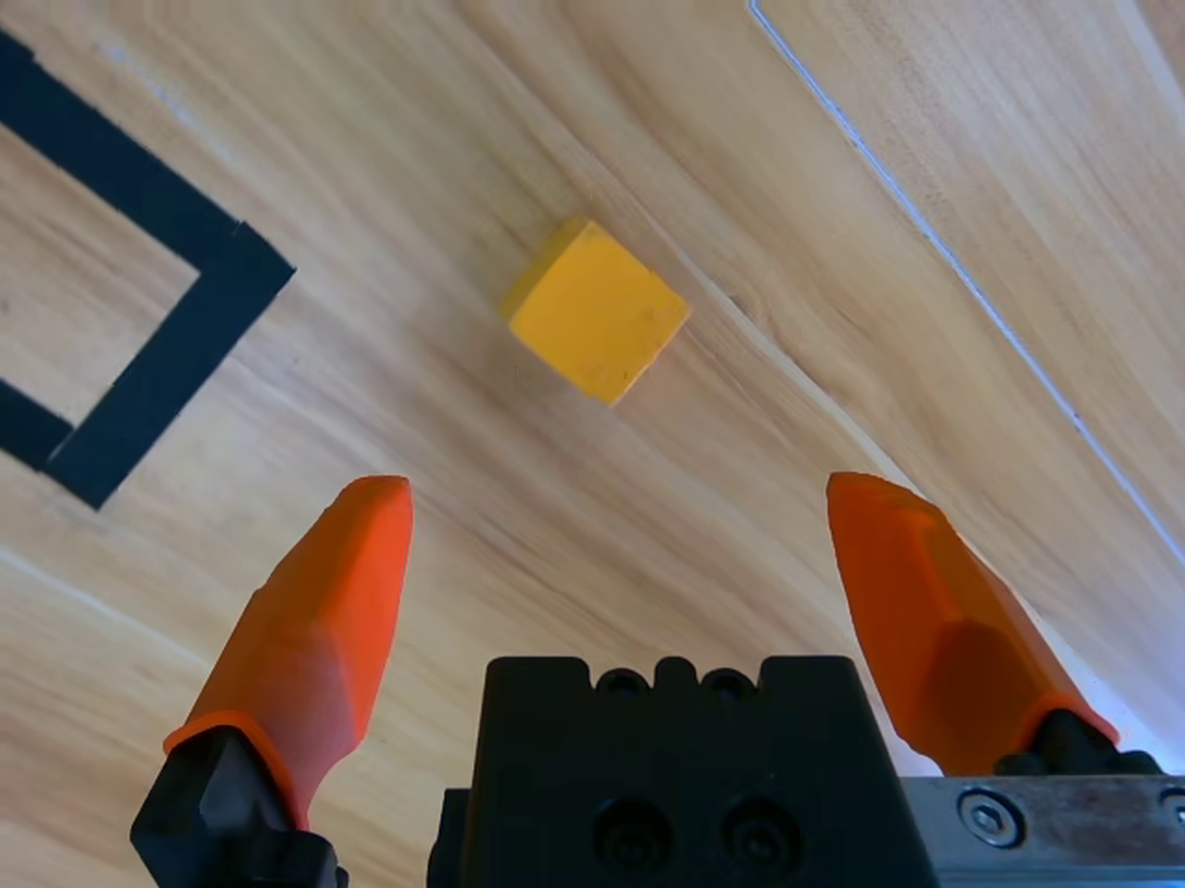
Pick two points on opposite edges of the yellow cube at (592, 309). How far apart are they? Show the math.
Real span ~ 3.9 cm
Endpoints: (548, 363), (637, 257)
Apparent span = sqrt((637 - 548)**2 + (363 - 257)**2) = 138 px
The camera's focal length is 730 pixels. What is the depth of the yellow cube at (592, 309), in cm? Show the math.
Distance from the camera = focal length * real span / apparent span = 730 * 3.9 / 138 = 20.6 cm
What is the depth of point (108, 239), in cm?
20.9
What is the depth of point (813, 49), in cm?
23.2
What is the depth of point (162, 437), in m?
0.229
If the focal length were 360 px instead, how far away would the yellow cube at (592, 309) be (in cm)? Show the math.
Distance from the camera = focal length * real span / apparent span = 360 * 3.9 / 138 = 10.2 cm
